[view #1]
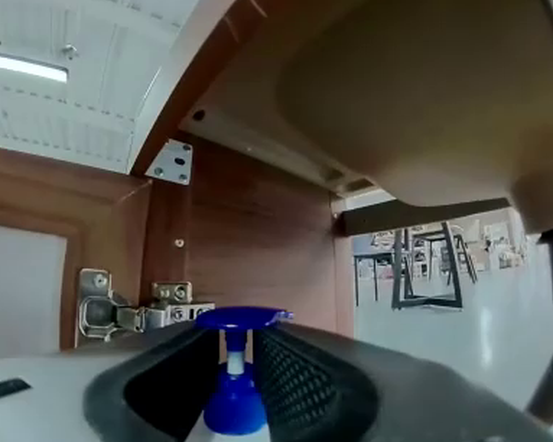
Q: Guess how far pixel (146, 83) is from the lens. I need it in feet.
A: Roughly 7 ft.
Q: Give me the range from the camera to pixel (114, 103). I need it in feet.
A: Roughly 8 ft.
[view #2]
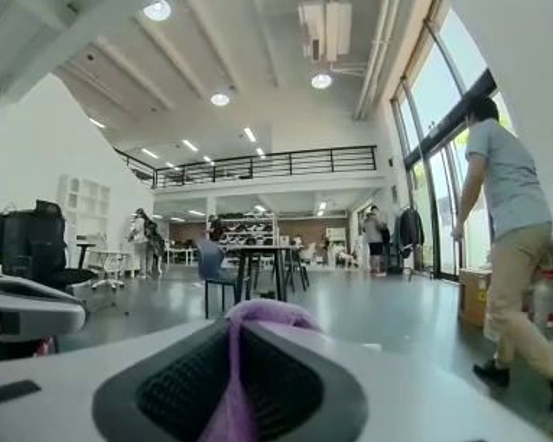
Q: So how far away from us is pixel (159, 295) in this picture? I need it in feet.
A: Roughly 9 ft.
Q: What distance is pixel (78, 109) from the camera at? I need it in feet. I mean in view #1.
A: Roughly 7 ft.
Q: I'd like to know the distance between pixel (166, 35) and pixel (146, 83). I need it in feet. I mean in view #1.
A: Roughly 3 ft.
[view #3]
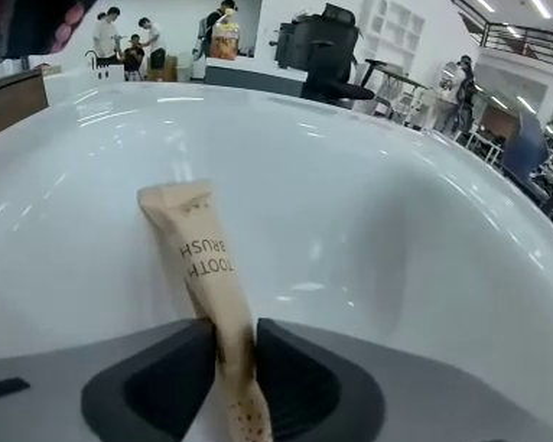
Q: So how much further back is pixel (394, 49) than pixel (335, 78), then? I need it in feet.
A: Roughly 3 ft.
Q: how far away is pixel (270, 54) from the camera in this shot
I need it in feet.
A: Roughly 7 ft.
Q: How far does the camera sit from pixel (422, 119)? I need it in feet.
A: Roughly 11 ft.
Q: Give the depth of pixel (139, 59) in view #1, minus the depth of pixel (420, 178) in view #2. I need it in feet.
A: -8 ft.
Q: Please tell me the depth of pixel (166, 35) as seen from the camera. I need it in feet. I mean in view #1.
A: Roughly 5 ft.
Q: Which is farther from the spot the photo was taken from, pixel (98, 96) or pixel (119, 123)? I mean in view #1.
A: Pixel (119, 123).
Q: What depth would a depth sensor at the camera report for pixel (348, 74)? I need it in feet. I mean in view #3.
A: Roughly 6 ft.
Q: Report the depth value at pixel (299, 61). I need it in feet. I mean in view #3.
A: Roughly 6 ft.
